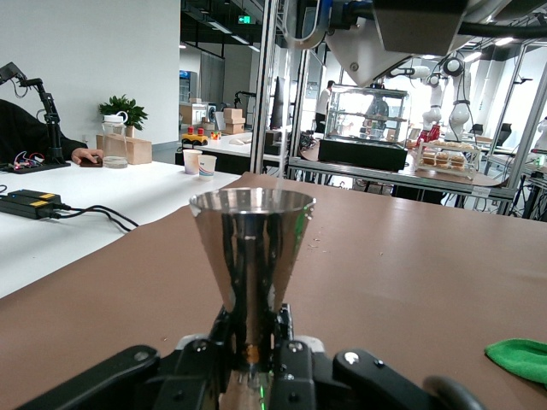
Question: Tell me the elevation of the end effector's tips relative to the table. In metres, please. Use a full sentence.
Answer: The fingertips are 0.178 m off the table.

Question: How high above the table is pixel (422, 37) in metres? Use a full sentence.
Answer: Pixel (422, 37) is 0.336 m above the table.

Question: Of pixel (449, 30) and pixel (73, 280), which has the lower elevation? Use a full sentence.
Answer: Of pixel (449, 30) and pixel (73, 280), pixel (73, 280) is lower.

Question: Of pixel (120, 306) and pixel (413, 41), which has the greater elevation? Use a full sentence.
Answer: Of pixel (120, 306) and pixel (413, 41), pixel (413, 41) is higher.

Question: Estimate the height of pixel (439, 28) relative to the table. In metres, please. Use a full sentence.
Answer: Pixel (439, 28) is 0.339 m above the table.

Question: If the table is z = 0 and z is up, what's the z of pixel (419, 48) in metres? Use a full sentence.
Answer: Pixel (419, 48) is 0.332 m above the table.

